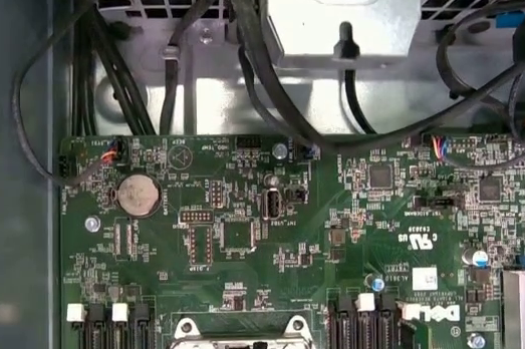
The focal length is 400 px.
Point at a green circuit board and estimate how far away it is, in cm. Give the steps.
Pixel: (239, 234)
Endpoints: (61, 281), (502, 286)
Size in pixels = sqrt((502 - 61)^2 + (286 - 281)^2) = 441 px
Real size: about 22.6 cm
Distance from the camera = focal length * real size / size in pixels = 400 * 22.6 / 441 = 20.5 cm
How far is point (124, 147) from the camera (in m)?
0.198
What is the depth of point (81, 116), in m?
0.215
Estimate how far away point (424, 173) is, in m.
0.205
